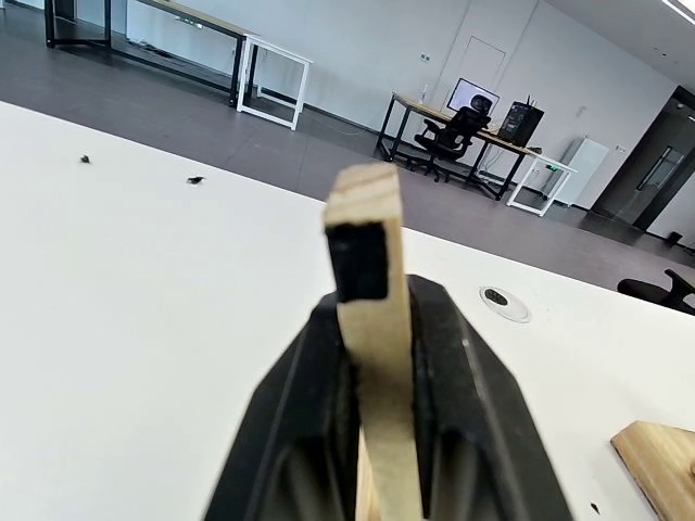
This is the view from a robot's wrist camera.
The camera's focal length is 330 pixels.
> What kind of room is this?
It looks like an office with desks along the wall.
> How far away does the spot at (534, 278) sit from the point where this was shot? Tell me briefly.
It's about 46.3 centimeters away.
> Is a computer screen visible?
Yes, on a desk in the background.
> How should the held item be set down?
Lower it gently, then open the jaws.
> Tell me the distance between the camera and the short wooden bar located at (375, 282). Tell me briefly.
Depth: 5.9 centimeters.
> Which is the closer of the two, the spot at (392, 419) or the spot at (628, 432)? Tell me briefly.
It's the spot at (392, 419).
